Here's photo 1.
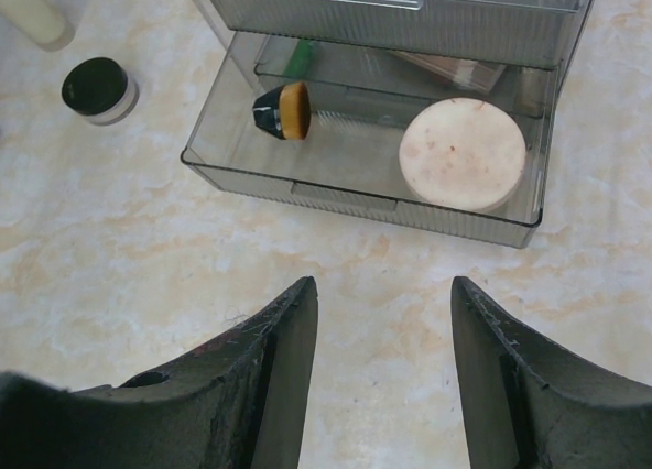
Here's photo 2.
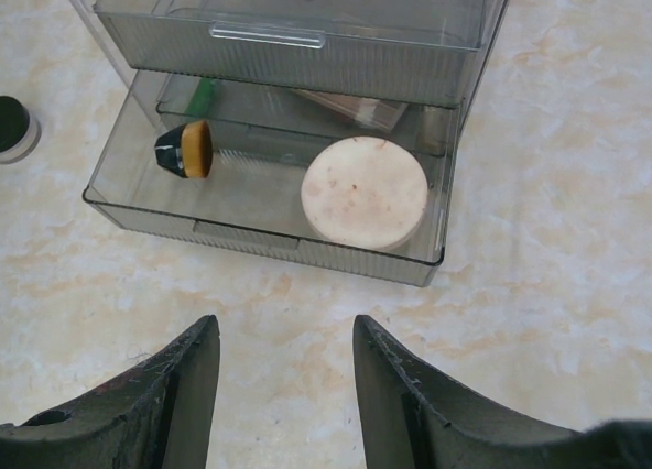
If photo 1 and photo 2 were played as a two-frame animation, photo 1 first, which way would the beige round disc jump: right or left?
Left.
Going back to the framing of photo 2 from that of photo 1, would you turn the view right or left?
Right.
